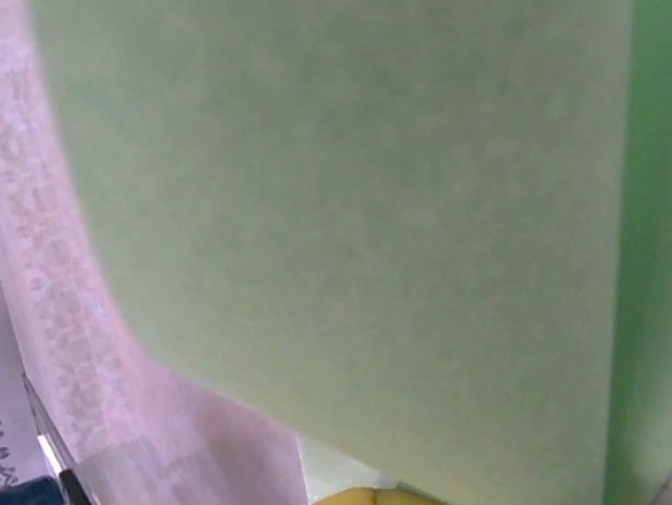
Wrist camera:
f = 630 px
**For this photo, is the spot at pixel [367, 340] or the spot at pixel [16, 433] closer to the camera? Tell me briefly.**
Going with the spot at pixel [367, 340].

**Could you check if the spot at pixel [368, 333] is closer to the camera than 7.1 in?**
Yep.

**Distance of the spot at pixel [285, 92] from the lens? Answer in a sentence.**
The camera is 2.8 in from the spot at pixel [285, 92].

**Taking 0.96 in as the threshold, is the spot at pixel [667, 156] beyond it from the camera?**
Yep.

**What's the range from the camera to the spot at pixel [418, 116]? Tell me briefly.**
2.4 in or so.

**Depth of the spot at pixel [389, 217] from the viewer? Answer in a sentence.**
I'd estimate 2.7 in.

